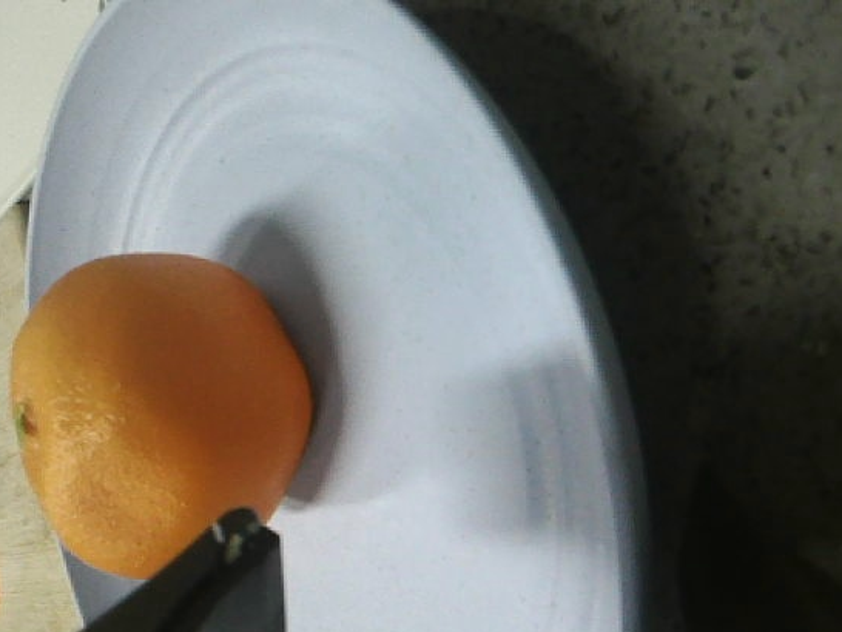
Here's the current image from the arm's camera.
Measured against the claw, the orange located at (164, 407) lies left.
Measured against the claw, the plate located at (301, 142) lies left.
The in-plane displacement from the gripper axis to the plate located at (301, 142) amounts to 4.1 cm to the left and 5.4 cm up.
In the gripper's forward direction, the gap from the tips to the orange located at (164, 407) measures 4.1 cm.
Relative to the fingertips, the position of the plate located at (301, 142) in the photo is higher.
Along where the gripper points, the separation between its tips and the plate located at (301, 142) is 8.6 cm.
